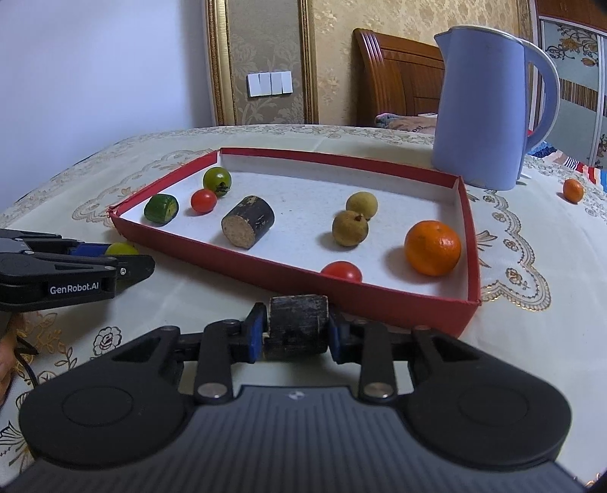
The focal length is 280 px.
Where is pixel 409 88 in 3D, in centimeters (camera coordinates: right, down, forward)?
(54.9, -72.6, 113.8)

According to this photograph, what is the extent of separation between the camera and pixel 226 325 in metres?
0.093

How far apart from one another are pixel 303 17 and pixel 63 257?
1147 mm

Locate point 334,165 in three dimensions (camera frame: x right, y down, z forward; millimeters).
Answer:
(46, -88, 324)

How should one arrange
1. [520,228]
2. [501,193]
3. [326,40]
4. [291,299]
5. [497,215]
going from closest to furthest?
[291,299] → [520,228] → [497,215] → [501,193] → [326,40]

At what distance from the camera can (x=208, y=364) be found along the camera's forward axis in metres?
0.068

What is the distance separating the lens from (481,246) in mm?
219

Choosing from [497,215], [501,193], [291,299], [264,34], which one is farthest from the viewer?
[264,34]

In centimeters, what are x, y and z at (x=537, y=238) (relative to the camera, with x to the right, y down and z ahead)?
(26.2, -0.2, 22.3)

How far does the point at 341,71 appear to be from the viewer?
1.078 m

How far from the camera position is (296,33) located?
0.883m

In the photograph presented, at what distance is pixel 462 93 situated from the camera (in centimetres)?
30.3

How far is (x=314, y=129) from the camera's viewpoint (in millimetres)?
602

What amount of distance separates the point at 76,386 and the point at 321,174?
0.322 metres

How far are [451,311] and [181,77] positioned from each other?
1110 millimetres

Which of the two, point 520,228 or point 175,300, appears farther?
point 520,228

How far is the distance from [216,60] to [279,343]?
1003 mm

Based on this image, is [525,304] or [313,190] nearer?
[525,304]

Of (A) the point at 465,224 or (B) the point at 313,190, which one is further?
(B) the point at 313,190

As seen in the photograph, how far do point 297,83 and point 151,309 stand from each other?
1060 mm

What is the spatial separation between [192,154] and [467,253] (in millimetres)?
484

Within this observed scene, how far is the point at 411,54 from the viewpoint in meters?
1.085

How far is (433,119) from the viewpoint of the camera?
105.6cm
